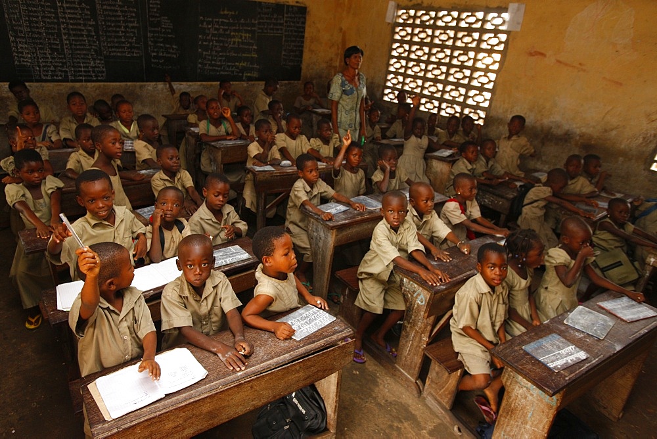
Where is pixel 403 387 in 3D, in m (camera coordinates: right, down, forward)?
(0.51, 1.13, 2.80)

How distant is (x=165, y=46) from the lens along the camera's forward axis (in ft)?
21.0

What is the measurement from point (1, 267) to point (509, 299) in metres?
4.10

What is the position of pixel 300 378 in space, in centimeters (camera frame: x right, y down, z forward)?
(-13, 72, 187)

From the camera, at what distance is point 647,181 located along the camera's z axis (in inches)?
189

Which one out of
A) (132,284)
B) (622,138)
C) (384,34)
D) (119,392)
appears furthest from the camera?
(384,34)

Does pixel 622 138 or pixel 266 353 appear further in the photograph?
pixel 622 138

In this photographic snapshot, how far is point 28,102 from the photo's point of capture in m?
4.39

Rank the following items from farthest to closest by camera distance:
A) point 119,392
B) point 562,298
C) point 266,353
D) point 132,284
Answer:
point 562,298, point 132,284, point 266,353, point 119,392

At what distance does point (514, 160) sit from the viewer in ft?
18.1

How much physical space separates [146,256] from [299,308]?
1077 millimetres

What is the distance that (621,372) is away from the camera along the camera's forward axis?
2693 mm

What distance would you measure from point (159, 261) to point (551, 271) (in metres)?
2.48

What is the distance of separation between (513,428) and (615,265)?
2.55 m

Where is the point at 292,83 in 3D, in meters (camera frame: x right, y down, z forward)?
(-0.70, -2.62, 7.97)

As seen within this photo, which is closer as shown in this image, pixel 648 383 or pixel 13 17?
pixel 648 383

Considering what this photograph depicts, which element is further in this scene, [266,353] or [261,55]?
[261,55]

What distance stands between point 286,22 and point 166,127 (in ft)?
9.84

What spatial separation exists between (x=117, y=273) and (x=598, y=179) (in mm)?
5177

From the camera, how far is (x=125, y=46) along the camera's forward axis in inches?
238

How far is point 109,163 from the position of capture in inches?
129

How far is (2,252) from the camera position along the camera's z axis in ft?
12.6

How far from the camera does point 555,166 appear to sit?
5551 mm
